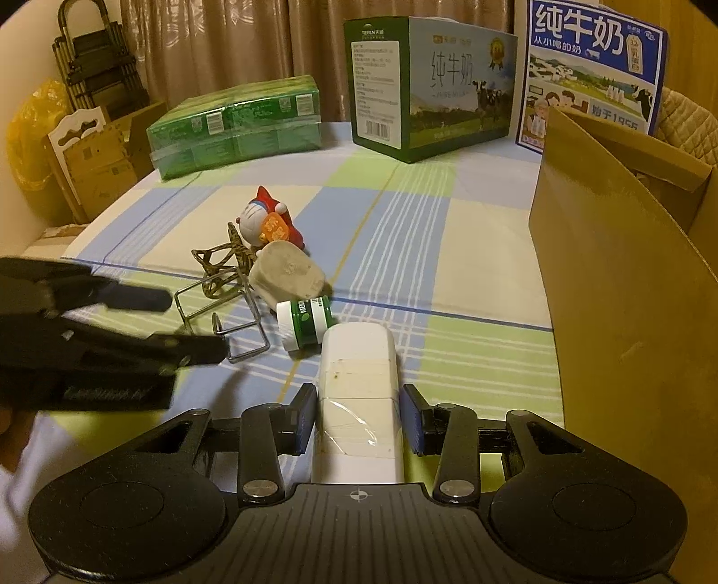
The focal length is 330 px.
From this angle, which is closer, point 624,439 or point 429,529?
point 429,529

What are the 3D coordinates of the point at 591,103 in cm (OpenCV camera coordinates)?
(33.8, -30.0, 32.9)

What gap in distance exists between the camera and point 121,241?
33.2 centimetres

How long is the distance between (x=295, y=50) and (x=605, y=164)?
4.545 ft

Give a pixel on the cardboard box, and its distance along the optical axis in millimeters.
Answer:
(628, 269), 110 millimeters

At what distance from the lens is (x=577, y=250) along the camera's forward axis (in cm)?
17.3

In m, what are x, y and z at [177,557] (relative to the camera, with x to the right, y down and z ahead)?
(-0.028, 0.038, 0.035)

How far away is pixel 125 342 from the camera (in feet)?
0.37

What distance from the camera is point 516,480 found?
0.06 m

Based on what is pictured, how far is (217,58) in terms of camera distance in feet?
3.74

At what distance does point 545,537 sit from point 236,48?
1705 mm

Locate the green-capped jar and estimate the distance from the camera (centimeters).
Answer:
[305,324], 19.6 centimeters

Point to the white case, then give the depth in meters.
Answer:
(359,404), 0.135 meters

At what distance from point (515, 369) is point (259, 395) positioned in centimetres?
15.9

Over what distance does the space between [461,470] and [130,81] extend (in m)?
2.15

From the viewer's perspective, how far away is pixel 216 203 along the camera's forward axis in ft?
1.21

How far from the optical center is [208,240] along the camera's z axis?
311mm

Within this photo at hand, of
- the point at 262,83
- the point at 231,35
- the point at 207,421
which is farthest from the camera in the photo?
the point at 231,35

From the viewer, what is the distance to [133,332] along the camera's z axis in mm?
229

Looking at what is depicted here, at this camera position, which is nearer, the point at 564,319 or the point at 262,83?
the point at 564,319
